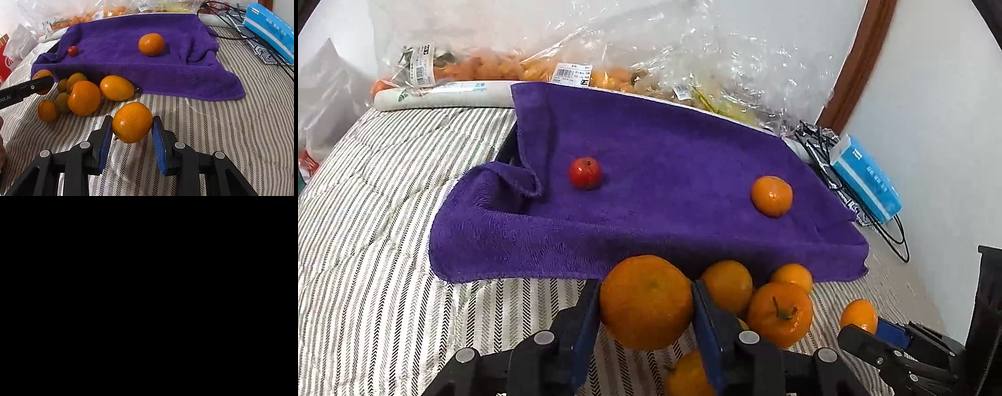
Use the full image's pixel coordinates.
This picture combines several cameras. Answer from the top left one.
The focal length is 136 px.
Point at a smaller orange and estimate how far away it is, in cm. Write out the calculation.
Position in the image: (132, 122)
Edge pixels: (117, 137), (147, 108)
Span in the image = sqrt((147 - 117)^2 + (137 - 108)^2) = 42 px
Physical span ≈ 3.4 cm
Distance from the camera = focal length * physical span / span in the image = 136 * 3.4 / 42 = 11.0 cm
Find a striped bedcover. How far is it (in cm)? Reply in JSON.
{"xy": [228, 133], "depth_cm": 11.0}
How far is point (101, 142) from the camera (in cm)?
8.1
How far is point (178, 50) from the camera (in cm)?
21.4
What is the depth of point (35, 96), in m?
0.220
